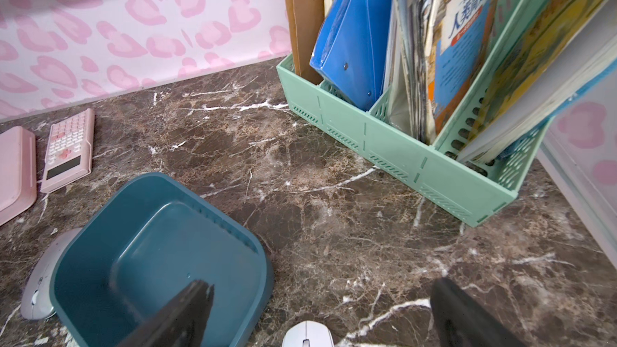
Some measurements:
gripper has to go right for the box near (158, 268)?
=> no
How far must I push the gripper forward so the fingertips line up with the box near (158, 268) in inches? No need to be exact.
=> 6 inches
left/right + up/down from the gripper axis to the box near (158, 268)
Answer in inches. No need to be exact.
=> left 9 inches and down 7 inches
